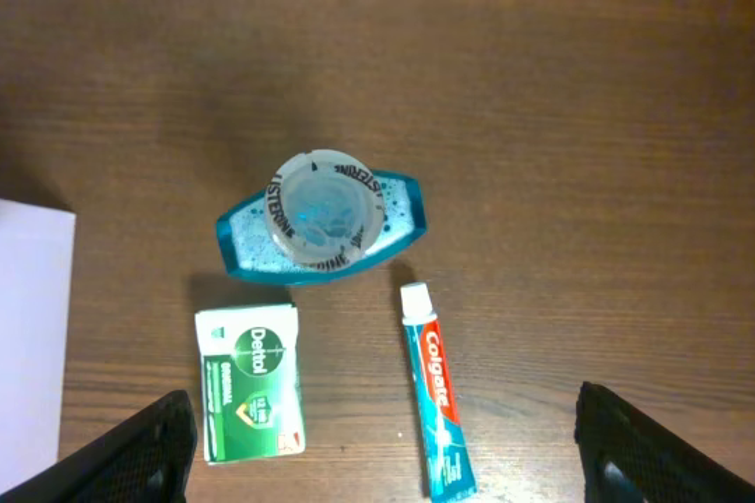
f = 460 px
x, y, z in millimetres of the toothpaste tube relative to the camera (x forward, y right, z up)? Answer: (280, 44, -106)
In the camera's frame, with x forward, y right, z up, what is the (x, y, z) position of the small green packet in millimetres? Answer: (259, -69, -49)
